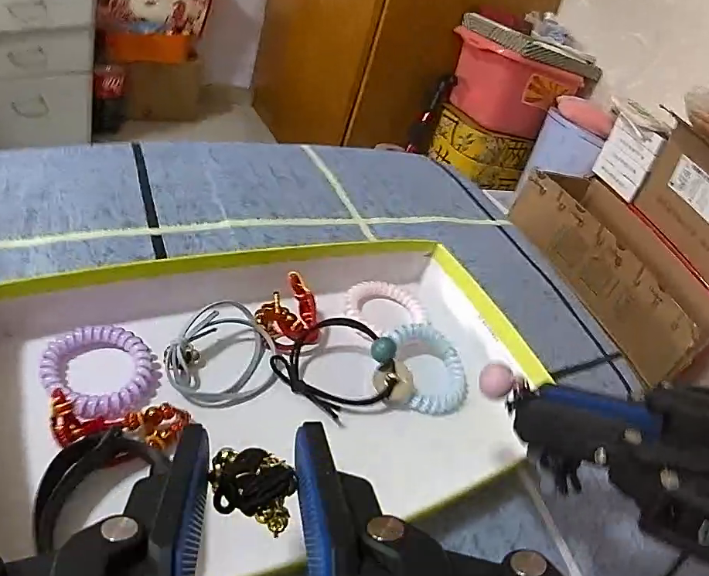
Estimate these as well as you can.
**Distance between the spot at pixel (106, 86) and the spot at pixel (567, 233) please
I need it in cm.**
Around 128.6cm.

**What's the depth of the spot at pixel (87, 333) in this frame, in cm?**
Around 19.7cm.

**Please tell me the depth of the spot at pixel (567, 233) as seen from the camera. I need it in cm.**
Around 73.3cm.

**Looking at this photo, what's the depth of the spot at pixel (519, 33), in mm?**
Around 907mm.

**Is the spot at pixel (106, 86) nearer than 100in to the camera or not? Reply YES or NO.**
YES.

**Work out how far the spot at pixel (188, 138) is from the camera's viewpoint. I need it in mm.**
Around 1430mm.

